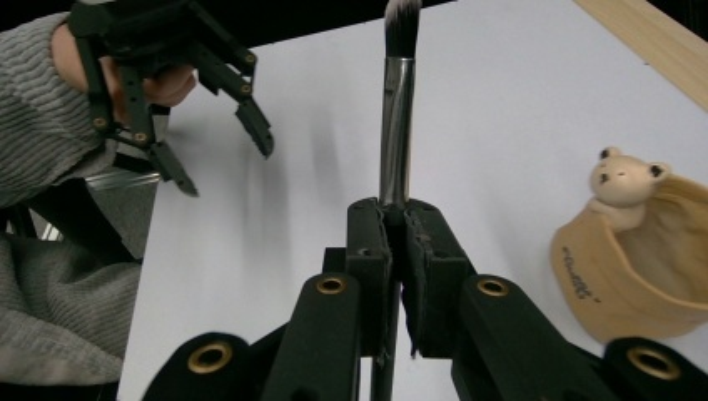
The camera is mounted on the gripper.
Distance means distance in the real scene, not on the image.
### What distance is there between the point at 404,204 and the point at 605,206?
5.4in.

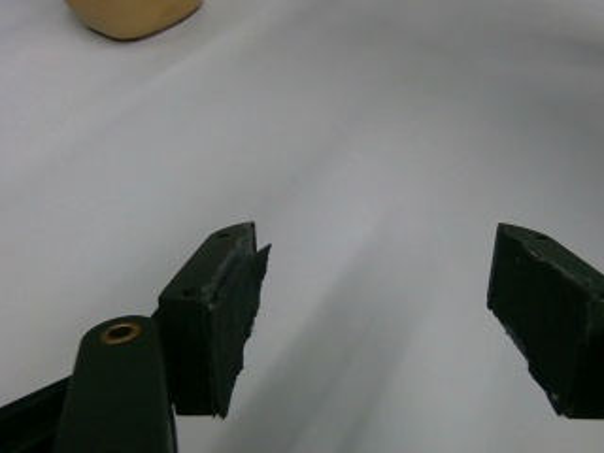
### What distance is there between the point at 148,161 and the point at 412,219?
5.4in.

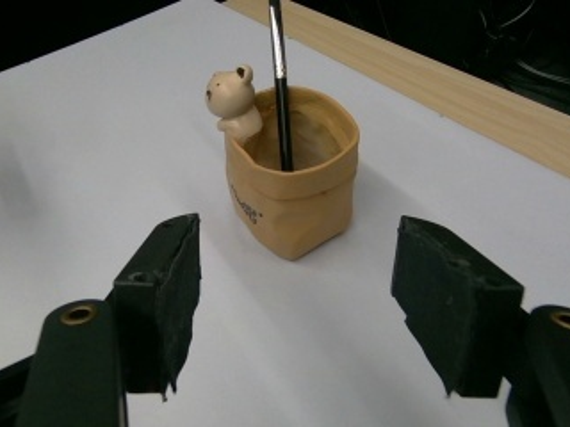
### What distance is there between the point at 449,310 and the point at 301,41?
18.0in.

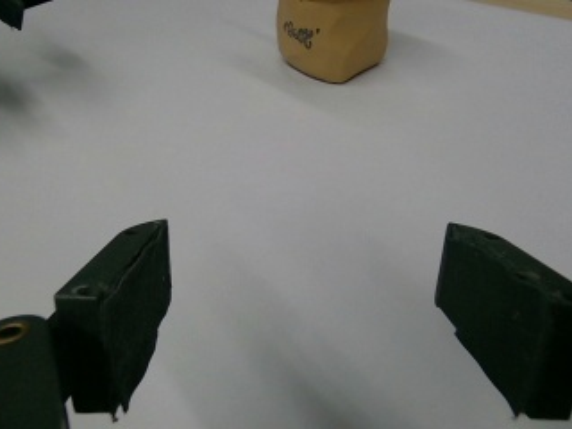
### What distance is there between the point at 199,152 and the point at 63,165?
3.7in.

